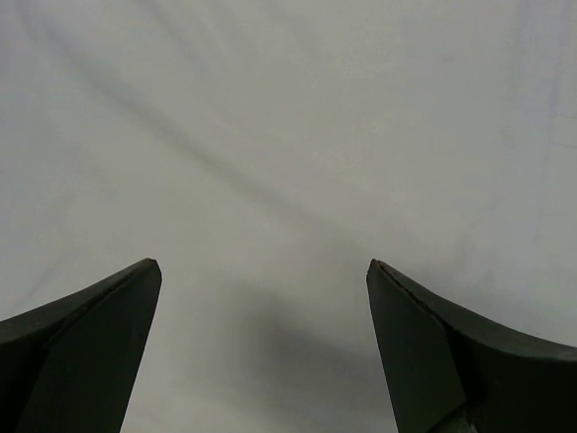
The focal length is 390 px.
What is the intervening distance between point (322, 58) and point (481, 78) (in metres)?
0.085

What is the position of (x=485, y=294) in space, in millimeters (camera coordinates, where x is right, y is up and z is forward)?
(103, -41, 202)

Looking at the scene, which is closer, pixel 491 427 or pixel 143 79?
pixel 491 427

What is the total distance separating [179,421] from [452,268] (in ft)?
0.635

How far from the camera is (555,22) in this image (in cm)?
19.6

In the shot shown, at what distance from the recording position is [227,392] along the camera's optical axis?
23.7cm

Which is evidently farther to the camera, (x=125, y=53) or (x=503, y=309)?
(x=125, y=53)

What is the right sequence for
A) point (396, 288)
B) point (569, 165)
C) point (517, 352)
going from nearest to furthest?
point (517, 352) → point (396, 288) → point (569, 165)

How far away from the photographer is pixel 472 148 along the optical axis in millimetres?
205

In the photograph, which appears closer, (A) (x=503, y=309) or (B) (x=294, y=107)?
(A) (x=503, y=309)

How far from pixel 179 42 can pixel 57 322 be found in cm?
21.2

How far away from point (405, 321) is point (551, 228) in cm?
13.5

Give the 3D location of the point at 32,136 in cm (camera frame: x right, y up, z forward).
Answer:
(-18.5, 5.8, 27.4)

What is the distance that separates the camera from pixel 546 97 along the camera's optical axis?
197 millimetres

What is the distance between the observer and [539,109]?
7.76 inches

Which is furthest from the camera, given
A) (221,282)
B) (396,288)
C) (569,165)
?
(221,282)

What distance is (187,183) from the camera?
0.244m

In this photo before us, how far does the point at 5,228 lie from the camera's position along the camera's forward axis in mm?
280

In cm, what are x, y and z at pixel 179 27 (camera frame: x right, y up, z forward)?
(-6.9, 12.0, 24.6)

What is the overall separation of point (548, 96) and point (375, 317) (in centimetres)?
14.9

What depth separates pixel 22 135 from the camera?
0.276m

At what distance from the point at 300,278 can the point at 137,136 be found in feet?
0.463

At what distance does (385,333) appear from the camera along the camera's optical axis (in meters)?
0.127
